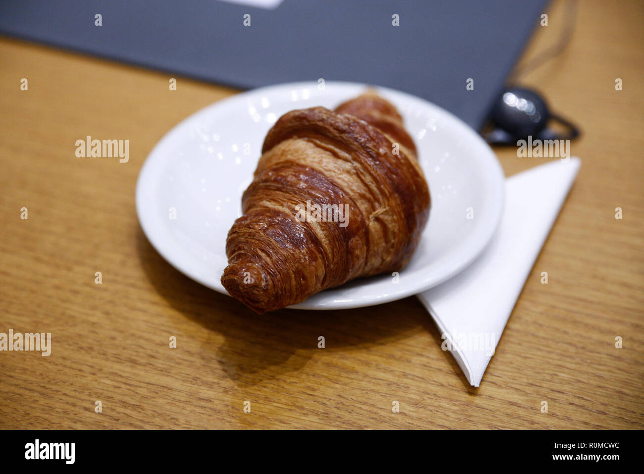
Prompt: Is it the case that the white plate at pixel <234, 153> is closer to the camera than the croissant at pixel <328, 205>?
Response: no

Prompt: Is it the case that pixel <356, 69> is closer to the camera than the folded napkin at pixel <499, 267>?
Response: no

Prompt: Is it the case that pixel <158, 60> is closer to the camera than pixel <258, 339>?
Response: no

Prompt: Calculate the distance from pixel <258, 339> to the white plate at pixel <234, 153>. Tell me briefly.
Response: About 4.8 inches, straight-line.

